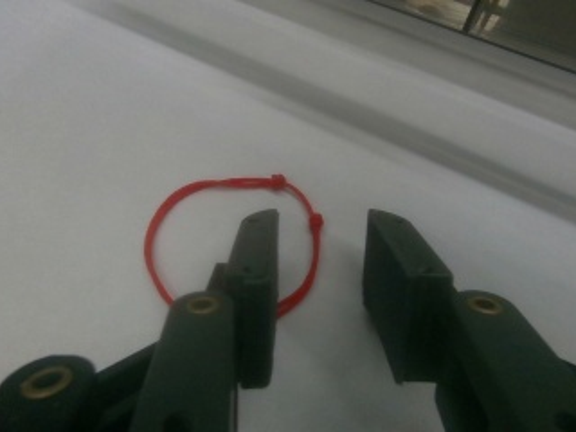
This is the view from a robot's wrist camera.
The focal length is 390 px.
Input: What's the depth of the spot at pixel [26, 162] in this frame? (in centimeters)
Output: 13.2
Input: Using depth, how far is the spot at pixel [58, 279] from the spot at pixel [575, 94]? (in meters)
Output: 0.188
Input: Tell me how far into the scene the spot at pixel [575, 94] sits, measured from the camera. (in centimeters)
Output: 14.5
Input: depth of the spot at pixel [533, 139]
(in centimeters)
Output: 13.5
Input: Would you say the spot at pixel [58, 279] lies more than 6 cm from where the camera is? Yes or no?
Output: Yes
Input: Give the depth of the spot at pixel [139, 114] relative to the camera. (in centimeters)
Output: 14.1
